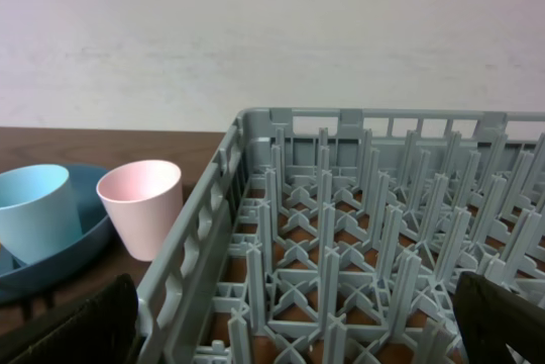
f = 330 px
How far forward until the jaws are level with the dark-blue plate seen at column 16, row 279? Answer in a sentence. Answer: Projected onto the approach axis, the distance from the fingertips to the dark-blue plate comes to 13.2 centimetres.
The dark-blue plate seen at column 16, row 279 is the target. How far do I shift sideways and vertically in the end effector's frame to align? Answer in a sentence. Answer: To center the dark-blue plate seen at column 16, row 279 on the tool axis, the gripper moves 22.1 centimetres to the left and 11.1 centimetres down.
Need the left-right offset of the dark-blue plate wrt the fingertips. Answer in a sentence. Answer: Laterally, the dark-blue plate lies away from the gripper tips by 22.1 centimetres to the left.
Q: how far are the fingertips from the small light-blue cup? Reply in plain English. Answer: Straight-line range from the fingertips to the small light-blue cup: 28.6 centimetres.
